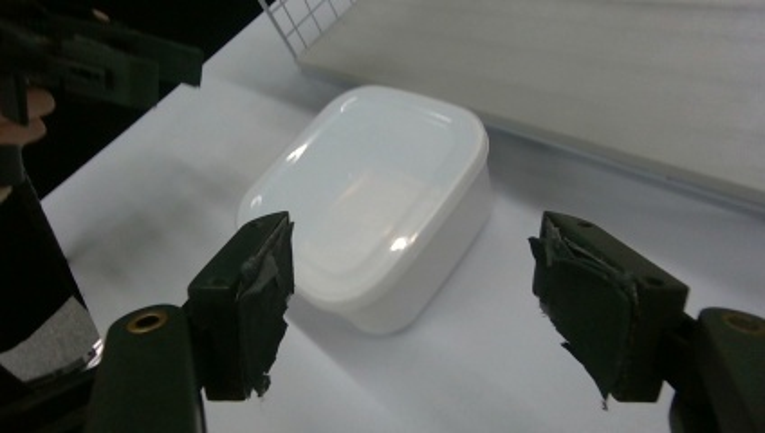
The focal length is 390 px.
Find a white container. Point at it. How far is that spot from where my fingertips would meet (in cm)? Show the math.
Where the fingertips would meet: at (412, 239), depth ≈ 11.2 cm
White container: at (377, 177), depth ≈ 20.0 cm
Forward = object depth − fingertip depth = 20.0 − 11.2 = 8.8 cm
Right of the fingertips ≈ -1.1 cm
Down from the fingertips ≈ -2.6 cm
Total distance = √(forward² + right² + down²) = √(8.8² + (-1.1)² + (-2.6)²) = 9.2 cm
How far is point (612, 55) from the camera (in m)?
0.252
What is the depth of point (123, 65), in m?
0.178
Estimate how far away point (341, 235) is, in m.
0.187
